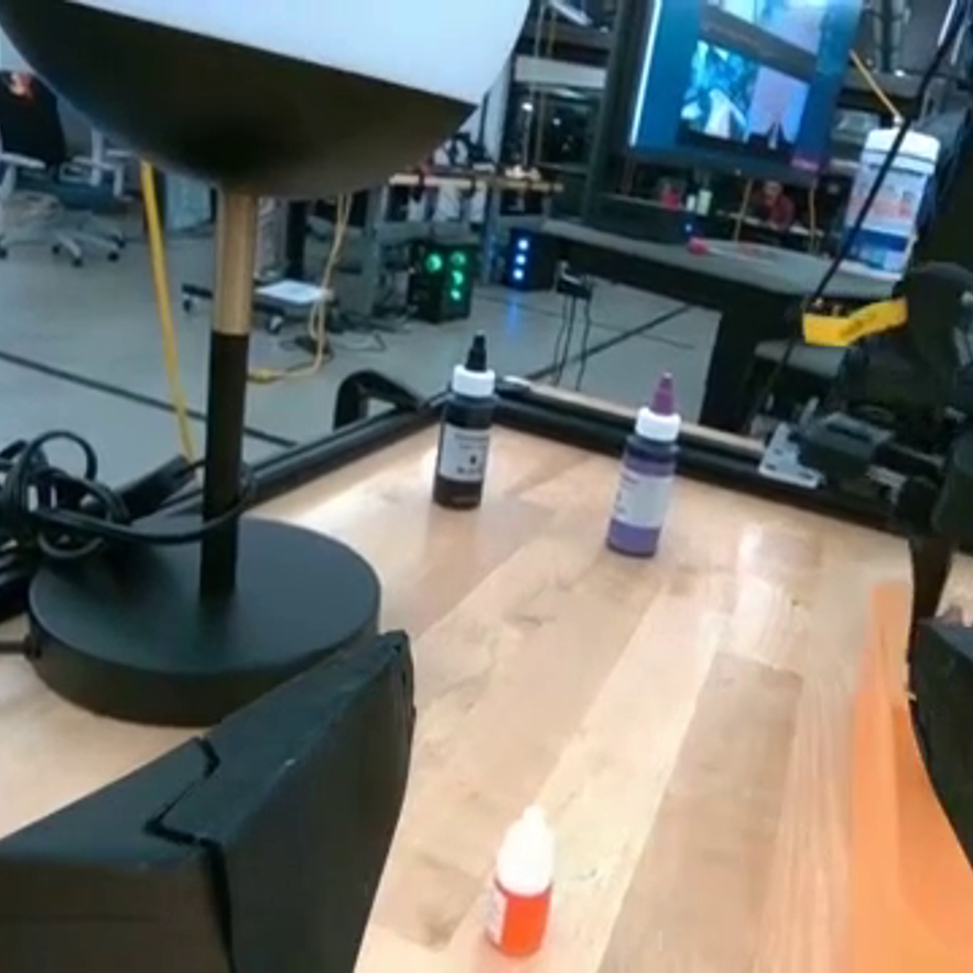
If I want the fingers aimed exactly at the orange bottle located at (522, 882), how do I shift them without going forward? Round it. Reply in plain English.
1 in to the left and 6 in down, then it's aligned.

Moving forward 9 in along where it's aimed, does the hand stay short of the orange bottle located at (522, 882)? Return a boolean.
False

